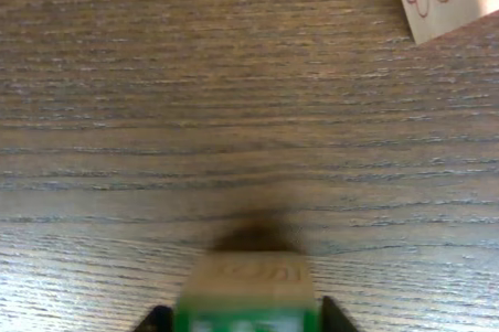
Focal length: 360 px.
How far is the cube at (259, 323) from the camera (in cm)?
7.8
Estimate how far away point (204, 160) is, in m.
0.103
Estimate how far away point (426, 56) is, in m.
0.091
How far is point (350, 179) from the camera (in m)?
0.099
